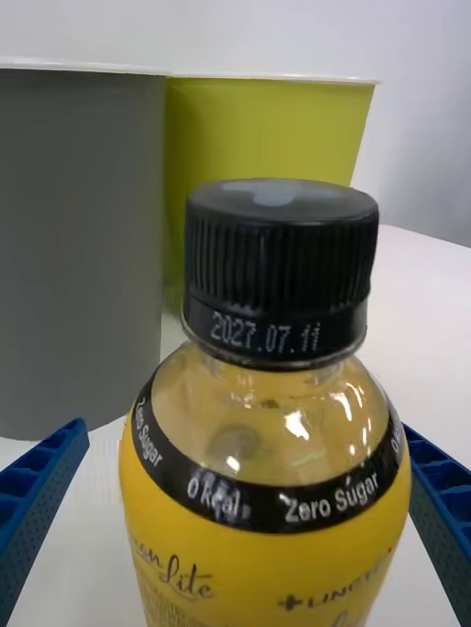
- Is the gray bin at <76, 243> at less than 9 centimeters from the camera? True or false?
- False.
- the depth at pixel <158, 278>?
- Around 29.3 centimeters.
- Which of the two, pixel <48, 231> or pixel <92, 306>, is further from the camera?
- Pixel <92, 306>.
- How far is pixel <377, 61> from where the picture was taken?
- Around 53.4 centimeters.
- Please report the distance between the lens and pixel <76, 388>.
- Around 25.8 centimeters.
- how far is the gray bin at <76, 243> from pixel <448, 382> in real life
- Around 31.8 centimeters.
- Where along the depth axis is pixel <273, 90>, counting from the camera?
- Around 25.4 centimeters.
